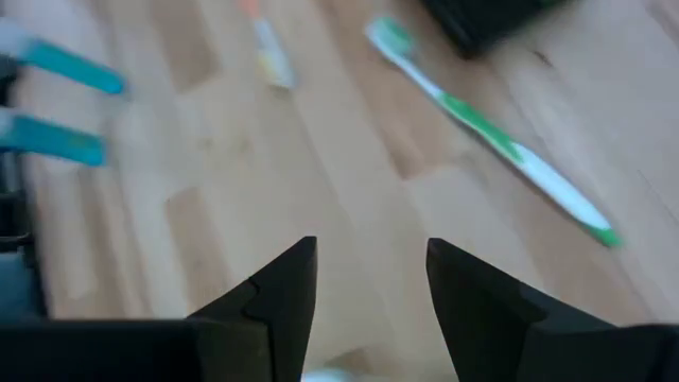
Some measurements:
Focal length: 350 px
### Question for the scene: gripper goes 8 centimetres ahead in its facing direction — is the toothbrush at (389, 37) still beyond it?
yes

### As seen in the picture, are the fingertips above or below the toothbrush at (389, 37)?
below

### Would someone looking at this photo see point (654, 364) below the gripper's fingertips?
yes

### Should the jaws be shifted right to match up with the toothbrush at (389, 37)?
yes

